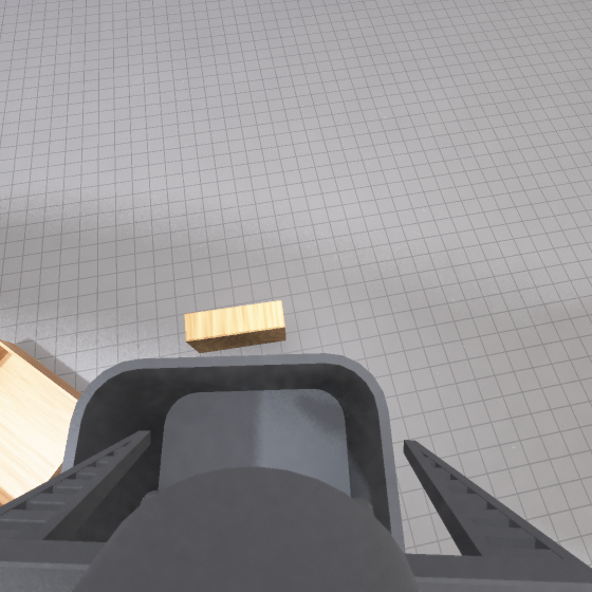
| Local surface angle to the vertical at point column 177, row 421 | 90 deg |
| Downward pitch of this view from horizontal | 69 deg |
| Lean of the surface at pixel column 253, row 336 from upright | 1 deg |
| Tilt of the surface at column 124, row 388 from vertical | 0 deg |
